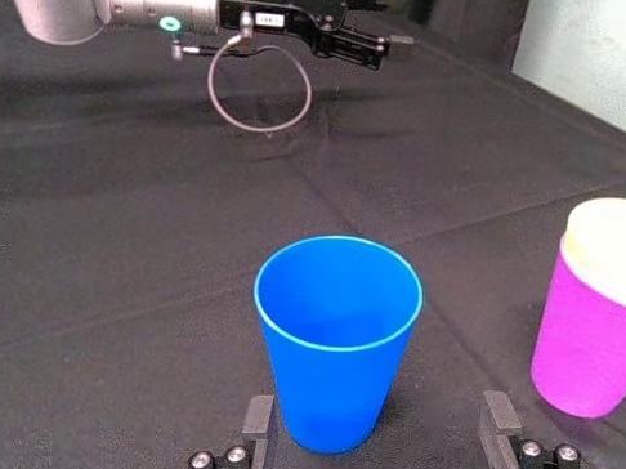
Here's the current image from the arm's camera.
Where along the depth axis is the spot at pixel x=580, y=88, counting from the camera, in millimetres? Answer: 861mm
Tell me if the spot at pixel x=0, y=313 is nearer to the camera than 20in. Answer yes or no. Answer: yes
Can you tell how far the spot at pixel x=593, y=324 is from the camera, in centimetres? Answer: 20.0cm
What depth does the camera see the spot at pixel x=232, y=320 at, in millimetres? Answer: 290mm
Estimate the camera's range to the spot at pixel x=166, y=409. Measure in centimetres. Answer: 24.2cm
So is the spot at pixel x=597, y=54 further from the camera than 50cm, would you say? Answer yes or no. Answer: yes
